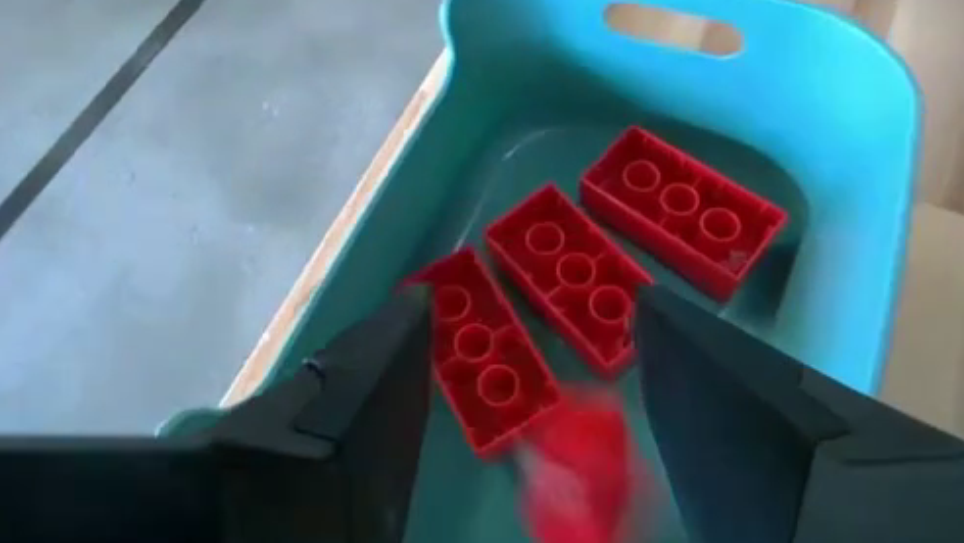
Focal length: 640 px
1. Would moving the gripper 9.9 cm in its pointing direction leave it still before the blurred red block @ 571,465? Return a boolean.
False
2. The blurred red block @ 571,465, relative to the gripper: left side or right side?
Right
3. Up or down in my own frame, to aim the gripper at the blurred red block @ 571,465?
Down
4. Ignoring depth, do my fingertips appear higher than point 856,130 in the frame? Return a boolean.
False
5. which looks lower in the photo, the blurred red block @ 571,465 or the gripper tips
The blurred red block @ 571,465
